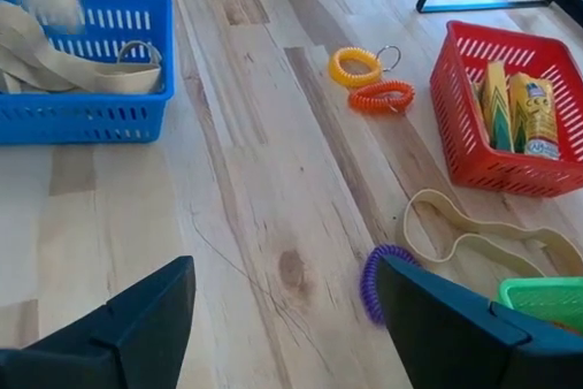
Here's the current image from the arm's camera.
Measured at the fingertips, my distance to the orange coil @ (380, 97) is 28.4 cm.
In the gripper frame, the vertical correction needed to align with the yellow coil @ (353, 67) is 5.4 cm up.
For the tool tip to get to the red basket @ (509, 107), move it 20.0 cm to the right, 2.3 cm up and 22.2 cm forward.
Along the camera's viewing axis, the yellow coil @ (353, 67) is 36.6 cm out.
